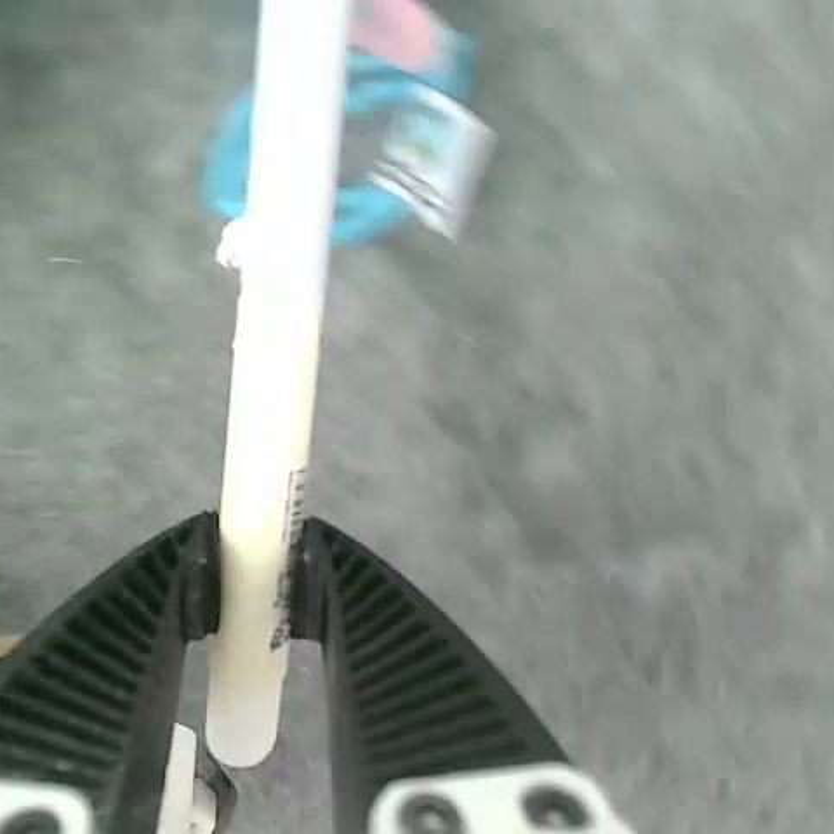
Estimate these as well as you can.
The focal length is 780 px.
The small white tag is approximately 30 mm in width.
